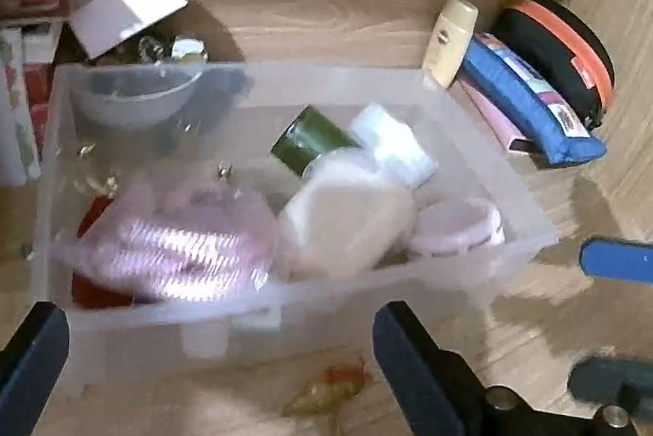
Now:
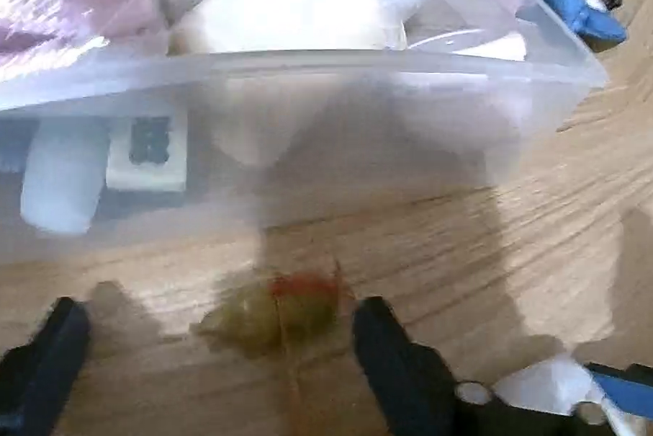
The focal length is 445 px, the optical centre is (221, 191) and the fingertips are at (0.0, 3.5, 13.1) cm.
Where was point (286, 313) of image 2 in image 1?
[335, 392]
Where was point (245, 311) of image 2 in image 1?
[313, 394]
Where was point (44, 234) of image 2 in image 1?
[194, 360]
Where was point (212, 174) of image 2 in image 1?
[294, 319]
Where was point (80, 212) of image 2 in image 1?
[219, 348]
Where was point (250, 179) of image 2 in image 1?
[316, 319]
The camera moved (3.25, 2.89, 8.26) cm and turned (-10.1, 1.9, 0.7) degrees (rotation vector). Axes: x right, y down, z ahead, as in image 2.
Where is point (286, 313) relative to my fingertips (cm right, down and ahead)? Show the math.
Same point in image 1: (335, 392)
Lens distortion: too large to triangulate
Depth ≈ 12.3 cm
Right of the camera ≈ 1.9 cm
Down from the camera ≈ 3.5 cm
Offset = (right, down, depth) − fingertips = (1.9, 3.5, 12.3) − (0.0, 3.5, 13.1) = (1.9, 0.0, -0.8) cm
Would the fingertips close on that exact spot? yes
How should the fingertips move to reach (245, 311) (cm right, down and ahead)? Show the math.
Same point in image 1: (313, 394)
Lens distortion: too large to triangulate
Depth ≈ 12.0 cm
Right of the camera = (x − centre x) × depth ÷ focal length = (245 − 221) × 12.0 ÷ 445 = 0.6 cm
Down from the camera = (y − centre y) × depth ÷ focal length = (311 − 191) × 12.0 ÷ 445 = 3.2 cm
Offset = (right, down, depth) − fingertips = (0.6, 3.2, 12.0) − (0.0, 3.5, 13.1) = (0.6, -0.3, -1.1) cm
Would the fingertips close on that exact spot? yes
